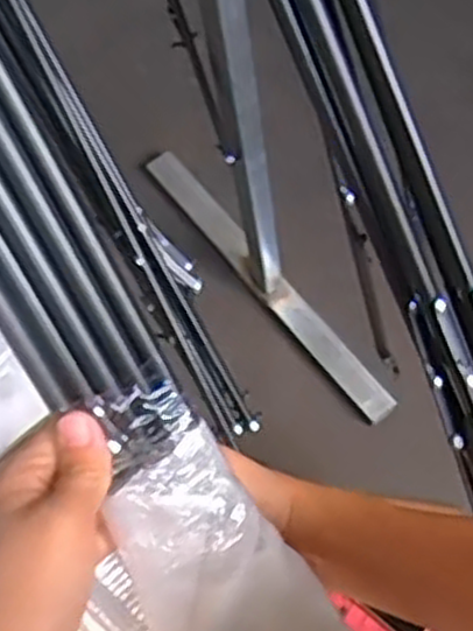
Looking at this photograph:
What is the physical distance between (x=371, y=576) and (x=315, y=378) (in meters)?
1.007

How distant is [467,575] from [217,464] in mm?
125

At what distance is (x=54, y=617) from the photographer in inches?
12.04

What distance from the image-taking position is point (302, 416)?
4.598ft

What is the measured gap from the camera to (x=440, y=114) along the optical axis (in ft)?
4.869

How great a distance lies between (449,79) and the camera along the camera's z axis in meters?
1.552

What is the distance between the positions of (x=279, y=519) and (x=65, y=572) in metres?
0.141

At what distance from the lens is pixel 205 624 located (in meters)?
0.371

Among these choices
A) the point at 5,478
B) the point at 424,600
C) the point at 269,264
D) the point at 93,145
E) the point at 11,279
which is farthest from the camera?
the point at 269,264

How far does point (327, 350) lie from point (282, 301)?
0.112m

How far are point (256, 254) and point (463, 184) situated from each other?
0.365 m

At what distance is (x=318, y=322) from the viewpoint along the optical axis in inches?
56.07

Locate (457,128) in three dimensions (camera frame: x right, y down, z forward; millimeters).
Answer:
(370, -312, 1481)

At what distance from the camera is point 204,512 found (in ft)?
1.208

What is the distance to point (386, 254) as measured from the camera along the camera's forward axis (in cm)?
43.1

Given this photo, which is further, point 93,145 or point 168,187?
point 168,187

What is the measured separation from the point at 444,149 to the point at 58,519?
49.83 inches

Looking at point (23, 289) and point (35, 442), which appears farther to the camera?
point (23, 289)

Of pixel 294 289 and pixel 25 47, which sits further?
pixel 294 289

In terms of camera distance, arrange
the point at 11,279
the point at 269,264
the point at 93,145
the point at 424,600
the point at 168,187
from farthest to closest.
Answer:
the point at 168,187 > the point at 269,264 > the point at 93,145 > the point at 11,279 > the point at 424,600

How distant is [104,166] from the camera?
30.23 inches

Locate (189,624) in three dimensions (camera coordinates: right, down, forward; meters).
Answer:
(-0.020, 0.130, 0.374)

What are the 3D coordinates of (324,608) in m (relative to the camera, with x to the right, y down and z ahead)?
(0.038, 0.126, 0.378)
